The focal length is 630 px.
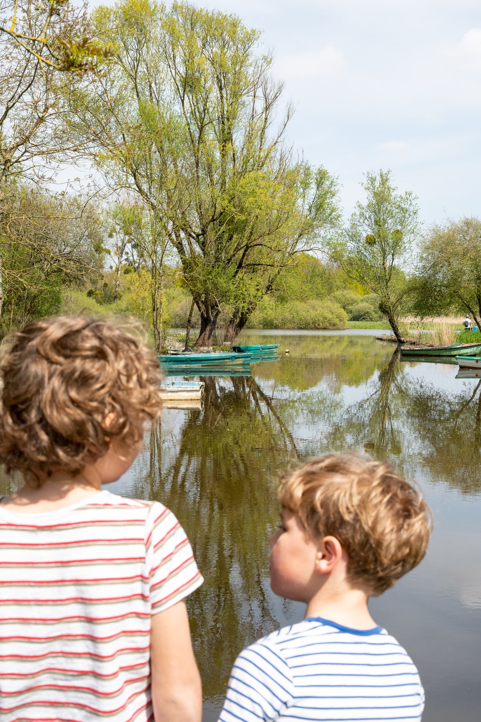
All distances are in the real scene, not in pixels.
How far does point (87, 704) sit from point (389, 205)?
129 feet

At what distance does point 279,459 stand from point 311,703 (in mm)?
7008

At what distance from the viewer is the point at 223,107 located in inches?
1029

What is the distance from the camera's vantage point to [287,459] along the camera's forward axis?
8.07m

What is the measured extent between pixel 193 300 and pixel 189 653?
1026 inches

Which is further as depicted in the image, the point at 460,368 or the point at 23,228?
the point at 460,368

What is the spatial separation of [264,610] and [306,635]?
300 centimetres

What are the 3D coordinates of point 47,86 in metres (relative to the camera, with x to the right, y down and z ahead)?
(-2.93, -4.16, 9.59)

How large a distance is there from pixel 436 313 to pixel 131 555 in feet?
122

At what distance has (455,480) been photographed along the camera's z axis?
24.2ft

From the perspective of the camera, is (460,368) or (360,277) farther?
(360,277)

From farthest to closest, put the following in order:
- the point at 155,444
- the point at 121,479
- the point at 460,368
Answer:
the point at 460,368 → the point at 155,444 → the point at 121,479

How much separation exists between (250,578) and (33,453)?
360 centimetres

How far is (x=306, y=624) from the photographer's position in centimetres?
120

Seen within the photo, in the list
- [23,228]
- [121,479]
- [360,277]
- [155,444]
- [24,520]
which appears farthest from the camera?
[360,277]

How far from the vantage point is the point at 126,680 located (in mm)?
1190

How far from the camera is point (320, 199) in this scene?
102 ft

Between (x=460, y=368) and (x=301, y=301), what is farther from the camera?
(x=301, y=301)

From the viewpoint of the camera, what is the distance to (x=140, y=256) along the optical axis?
23.4m

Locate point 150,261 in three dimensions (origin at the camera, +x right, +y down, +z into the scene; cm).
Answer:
(-339, -372, 2369)

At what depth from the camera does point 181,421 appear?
11039 mm

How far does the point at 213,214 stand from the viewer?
83.4 ft

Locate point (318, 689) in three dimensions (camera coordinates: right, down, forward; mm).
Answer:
(140, 594, 1141)
